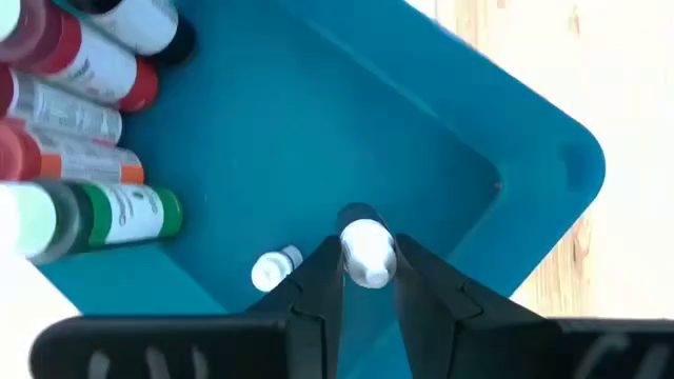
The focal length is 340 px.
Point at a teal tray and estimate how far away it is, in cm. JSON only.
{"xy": [333, 106], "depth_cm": 20.1}
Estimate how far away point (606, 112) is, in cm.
18.4
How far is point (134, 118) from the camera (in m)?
0.21
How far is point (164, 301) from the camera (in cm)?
17.9
